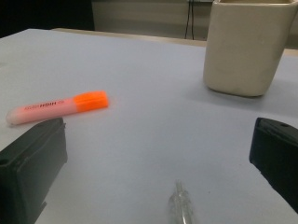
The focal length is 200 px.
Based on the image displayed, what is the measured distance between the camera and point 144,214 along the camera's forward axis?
5.76 inches

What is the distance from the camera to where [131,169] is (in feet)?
0.586

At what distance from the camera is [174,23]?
1463 mm

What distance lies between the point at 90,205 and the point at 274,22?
238mm

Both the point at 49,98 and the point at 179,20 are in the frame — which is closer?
the point at 49,98

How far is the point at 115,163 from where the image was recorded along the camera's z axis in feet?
0.604

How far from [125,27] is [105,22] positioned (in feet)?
0.609

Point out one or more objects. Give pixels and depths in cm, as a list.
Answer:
- highlighter [58, 107]: 23.8 cm

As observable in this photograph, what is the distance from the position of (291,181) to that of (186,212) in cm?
8.9

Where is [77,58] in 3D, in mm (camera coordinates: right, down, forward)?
(-142, -107, 396)

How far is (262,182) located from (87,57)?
355 mm

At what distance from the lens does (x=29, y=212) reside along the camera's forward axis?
2.44 inches

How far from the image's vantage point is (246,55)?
230 millimetres

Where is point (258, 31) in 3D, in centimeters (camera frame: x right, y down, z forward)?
(11.3, -8.2, 21.3)

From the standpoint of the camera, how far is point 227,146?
0.646 ft

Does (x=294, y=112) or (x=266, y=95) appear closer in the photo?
(x=294, y=112)

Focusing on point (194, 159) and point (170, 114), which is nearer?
point (194, 159)

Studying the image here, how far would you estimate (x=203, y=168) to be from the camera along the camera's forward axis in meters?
0.177
